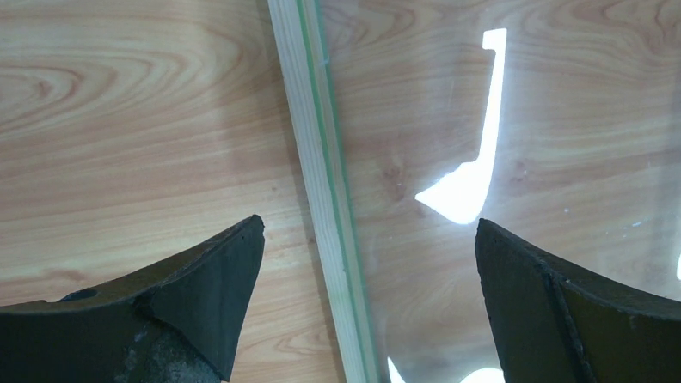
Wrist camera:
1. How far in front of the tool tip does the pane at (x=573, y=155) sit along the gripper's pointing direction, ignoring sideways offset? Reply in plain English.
Along the tool axis, the pane at (x=573, y=155) sits beyond the tool tip by 10.3 centimeters.
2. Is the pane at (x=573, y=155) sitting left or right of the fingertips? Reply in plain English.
To center on the pane at (x=573, y=155), the arm must translate right.
